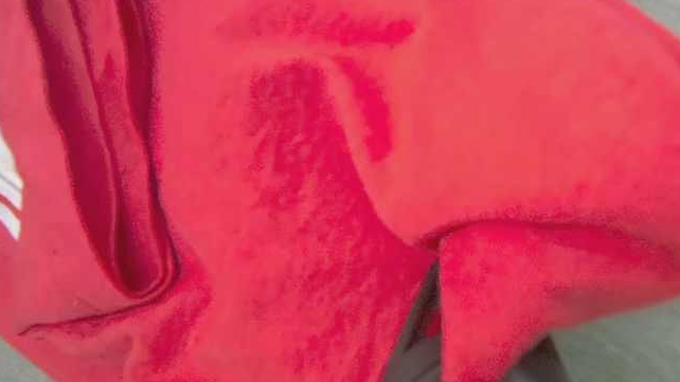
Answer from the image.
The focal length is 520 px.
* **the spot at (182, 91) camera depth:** 0.170 meters
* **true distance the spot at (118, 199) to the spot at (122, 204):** 0.002 meters
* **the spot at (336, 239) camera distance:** 0.143 meters
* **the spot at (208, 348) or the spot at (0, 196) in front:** the spot at (208, 348)
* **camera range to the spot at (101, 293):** 0.159 meters
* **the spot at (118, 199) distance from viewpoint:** 0.167 meters
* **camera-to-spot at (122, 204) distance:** 0.168 meters
